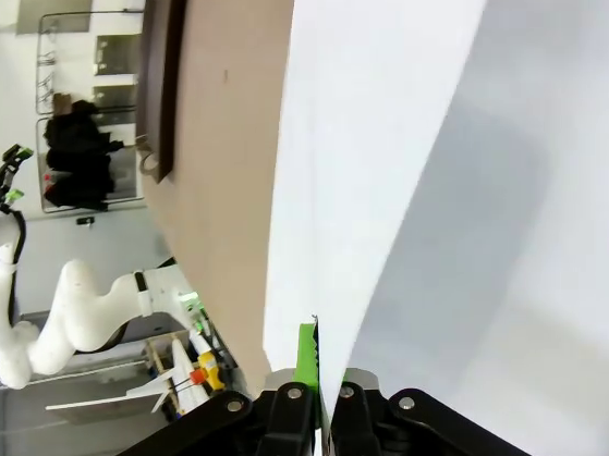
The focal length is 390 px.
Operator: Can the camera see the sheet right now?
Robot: yes
